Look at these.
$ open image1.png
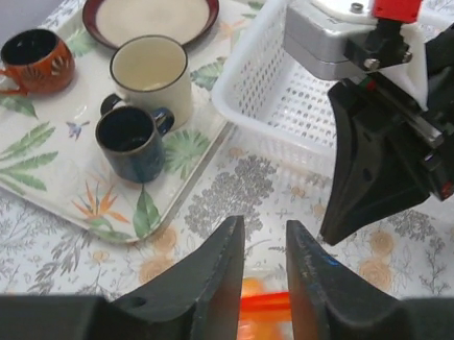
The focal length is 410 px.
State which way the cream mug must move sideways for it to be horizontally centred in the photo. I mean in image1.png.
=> Right
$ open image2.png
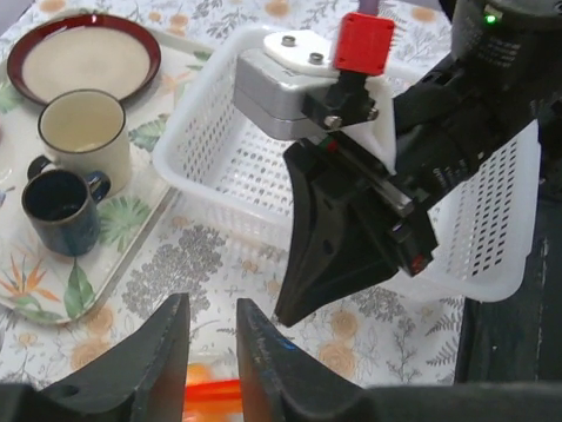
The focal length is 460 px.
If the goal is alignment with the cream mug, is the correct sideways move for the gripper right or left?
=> Left
